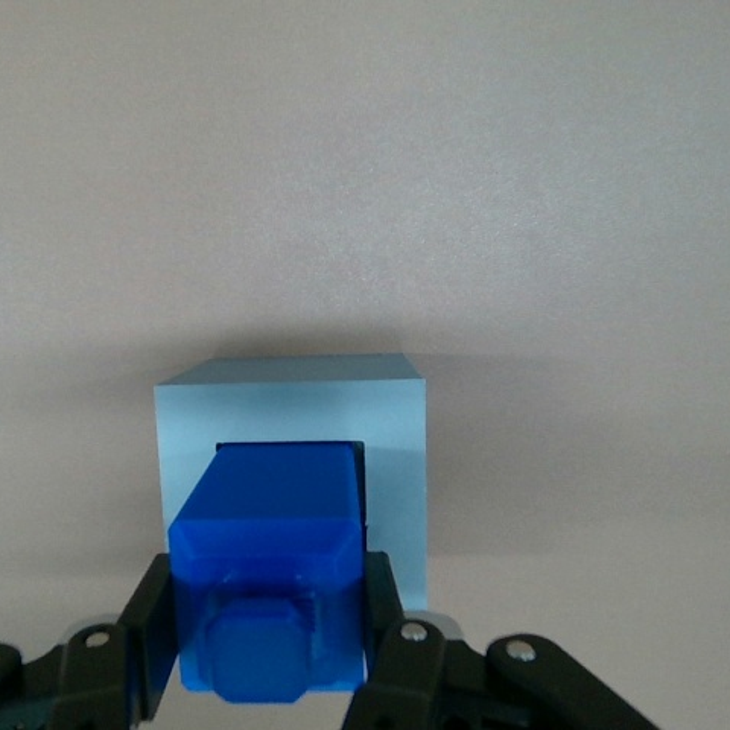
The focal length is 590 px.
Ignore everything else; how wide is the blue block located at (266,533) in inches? 1.8 inches
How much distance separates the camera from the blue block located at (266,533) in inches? 5.6 inches
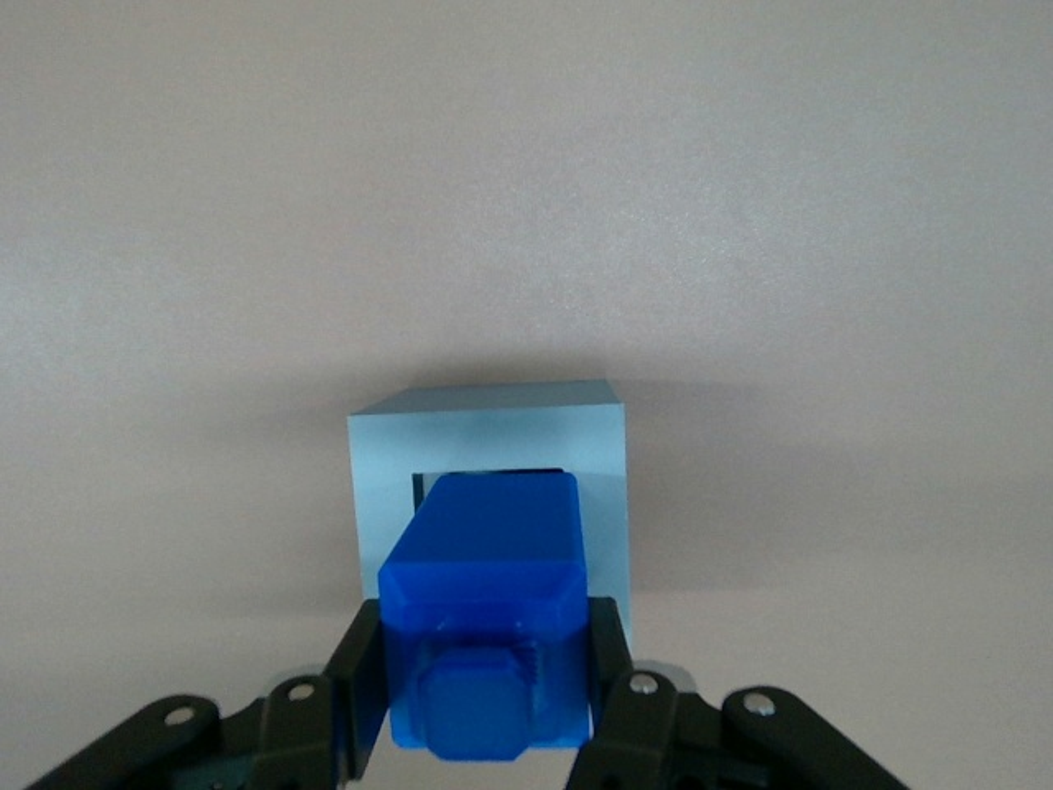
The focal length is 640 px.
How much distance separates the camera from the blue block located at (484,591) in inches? 5.5 inches
